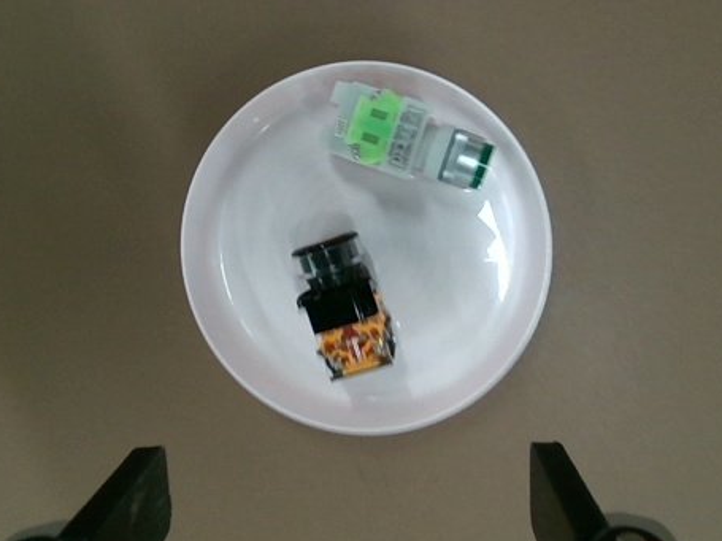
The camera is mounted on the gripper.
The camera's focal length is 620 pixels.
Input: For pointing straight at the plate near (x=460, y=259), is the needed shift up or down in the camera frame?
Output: Up.
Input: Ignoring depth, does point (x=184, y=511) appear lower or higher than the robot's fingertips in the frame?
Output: Lower.
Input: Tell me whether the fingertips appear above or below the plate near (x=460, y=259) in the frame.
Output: Below.
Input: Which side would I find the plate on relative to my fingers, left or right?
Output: Right.
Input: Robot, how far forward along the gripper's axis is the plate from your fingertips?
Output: 15.3 centimeters.
